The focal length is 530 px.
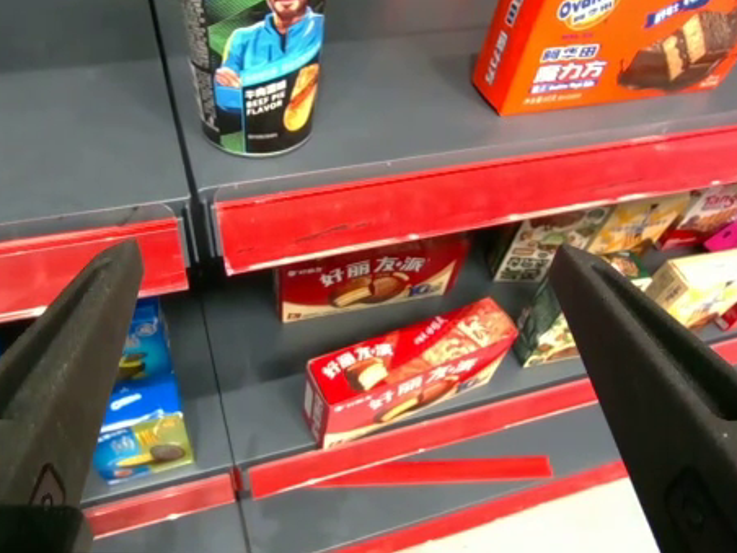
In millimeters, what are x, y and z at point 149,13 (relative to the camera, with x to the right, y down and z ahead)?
(-169, -203, 393)

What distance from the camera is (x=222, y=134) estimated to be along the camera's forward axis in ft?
0.960

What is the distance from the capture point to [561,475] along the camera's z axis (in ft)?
3.366

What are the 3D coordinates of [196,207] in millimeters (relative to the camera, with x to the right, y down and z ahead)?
(-94, -37, 283)

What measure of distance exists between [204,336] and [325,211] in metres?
0.450

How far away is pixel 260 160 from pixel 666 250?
831mm

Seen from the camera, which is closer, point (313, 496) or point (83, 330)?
point (83, 330)

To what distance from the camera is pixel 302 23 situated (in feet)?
0.862

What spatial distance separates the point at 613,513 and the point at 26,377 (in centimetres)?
125.0

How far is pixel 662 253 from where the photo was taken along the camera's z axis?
919 mm

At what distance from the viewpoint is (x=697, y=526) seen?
8.4 cm

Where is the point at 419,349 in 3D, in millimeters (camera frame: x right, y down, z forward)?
(56, 84, 621)

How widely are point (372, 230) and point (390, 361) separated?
11.53 inches

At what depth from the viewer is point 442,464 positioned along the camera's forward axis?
0.983 m

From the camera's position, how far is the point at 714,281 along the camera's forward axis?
0.695 meters

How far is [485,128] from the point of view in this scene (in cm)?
35.2

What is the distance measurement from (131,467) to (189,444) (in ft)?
0.215

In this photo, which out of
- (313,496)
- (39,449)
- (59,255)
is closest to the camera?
(39,449)

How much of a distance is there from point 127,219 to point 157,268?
3.0 centimetres

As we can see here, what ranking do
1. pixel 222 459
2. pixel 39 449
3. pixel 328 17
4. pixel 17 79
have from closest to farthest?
pixel 39 449
pixel 17 79
pixel 328 17
pixel 222 459

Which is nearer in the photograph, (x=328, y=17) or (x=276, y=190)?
(x=276, y=190)

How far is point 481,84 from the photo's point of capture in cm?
36.6

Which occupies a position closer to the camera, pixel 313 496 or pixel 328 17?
pixel 328 17
